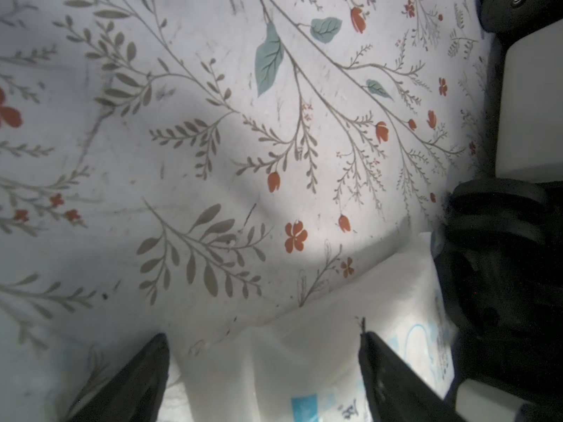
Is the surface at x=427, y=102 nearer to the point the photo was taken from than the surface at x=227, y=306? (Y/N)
N
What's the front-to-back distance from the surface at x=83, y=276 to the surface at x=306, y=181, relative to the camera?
59 mm
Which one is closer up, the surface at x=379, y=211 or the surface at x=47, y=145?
The surface at x=47, y=145
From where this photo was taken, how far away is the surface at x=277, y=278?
126 mm
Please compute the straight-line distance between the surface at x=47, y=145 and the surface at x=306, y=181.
115 mm
